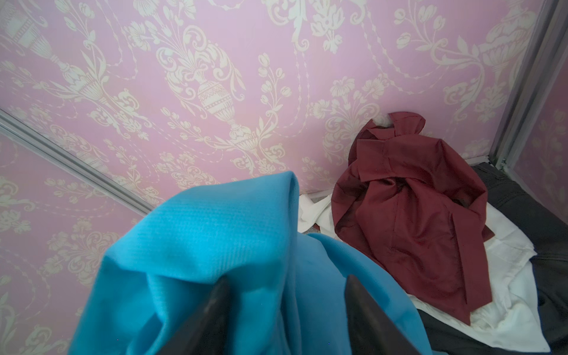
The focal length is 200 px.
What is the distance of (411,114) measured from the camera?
17.02 inches

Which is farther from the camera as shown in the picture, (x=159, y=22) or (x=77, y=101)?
(x=77, y=101)

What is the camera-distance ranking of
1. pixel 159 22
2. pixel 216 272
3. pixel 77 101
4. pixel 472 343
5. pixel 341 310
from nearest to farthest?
pixel 216 272 → pixel 341 310 → pixel 472 343 → pixel 159 22 → pixel 77 101

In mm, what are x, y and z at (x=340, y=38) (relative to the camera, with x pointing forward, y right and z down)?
(363, 99, -230)

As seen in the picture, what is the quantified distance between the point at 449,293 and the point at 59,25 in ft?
2.773

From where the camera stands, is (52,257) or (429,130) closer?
(429,130)

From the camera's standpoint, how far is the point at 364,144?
44.6 centimetres

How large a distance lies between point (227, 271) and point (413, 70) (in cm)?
47.4

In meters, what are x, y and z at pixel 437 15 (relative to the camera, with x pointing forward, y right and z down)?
(0.330, 0.253, -0.244)

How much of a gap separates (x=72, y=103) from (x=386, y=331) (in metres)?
0.773

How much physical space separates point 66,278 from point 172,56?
0.718 meters

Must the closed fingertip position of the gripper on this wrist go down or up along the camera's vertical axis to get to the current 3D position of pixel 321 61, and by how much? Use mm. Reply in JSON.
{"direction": "up", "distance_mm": 257}

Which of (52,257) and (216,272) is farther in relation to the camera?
(52,257)

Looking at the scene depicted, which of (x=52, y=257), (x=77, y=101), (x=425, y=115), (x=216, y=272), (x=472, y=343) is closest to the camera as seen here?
(x=216, y=272)

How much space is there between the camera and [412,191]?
0.390m

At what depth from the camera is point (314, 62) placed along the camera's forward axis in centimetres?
39.6

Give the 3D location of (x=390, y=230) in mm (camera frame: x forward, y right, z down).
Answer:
(358, 189, 97)

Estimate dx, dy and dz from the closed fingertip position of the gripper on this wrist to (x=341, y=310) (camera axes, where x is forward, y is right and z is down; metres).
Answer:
(0.021, 0.033, 0.025)

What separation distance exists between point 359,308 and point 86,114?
0.758m

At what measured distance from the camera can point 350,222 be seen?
431mm

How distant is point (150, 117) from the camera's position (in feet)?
1.728

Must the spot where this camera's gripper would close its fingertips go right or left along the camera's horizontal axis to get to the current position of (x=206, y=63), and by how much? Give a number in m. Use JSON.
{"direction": "left", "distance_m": 0.165}

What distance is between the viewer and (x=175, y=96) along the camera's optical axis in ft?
1.564

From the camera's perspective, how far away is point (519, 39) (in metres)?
0.344

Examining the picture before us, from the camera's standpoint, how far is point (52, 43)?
16.25 inches

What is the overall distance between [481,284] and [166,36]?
2.238ft

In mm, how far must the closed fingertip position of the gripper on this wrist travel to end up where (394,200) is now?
347
